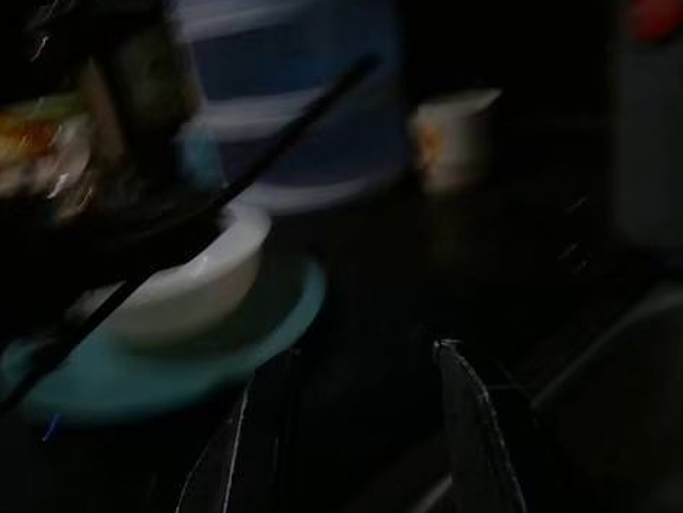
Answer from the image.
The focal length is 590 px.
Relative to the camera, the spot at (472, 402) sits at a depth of 9.0 centimeters.
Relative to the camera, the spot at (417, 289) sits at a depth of 41.6 centimeters.
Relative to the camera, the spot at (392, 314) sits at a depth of 38.4 centimeters.
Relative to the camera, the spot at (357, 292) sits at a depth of 42.0 centimeters.
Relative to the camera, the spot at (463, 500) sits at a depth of 8.8 centimeters.
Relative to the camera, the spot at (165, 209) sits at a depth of 25.8 centimeters.
